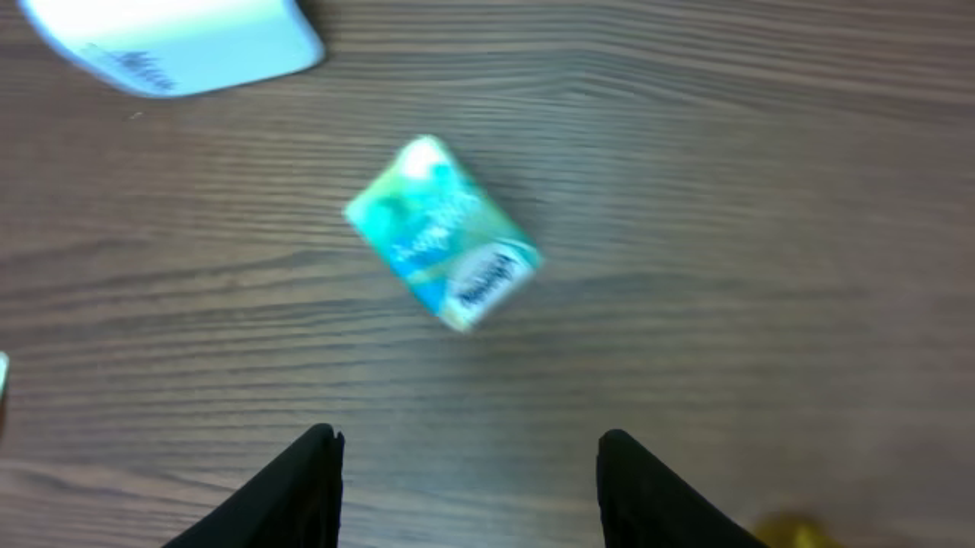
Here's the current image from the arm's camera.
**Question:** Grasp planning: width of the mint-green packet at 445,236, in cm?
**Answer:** 4.8

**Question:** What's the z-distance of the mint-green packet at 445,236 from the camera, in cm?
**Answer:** 20.0

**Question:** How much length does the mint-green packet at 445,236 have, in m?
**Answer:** 0.073

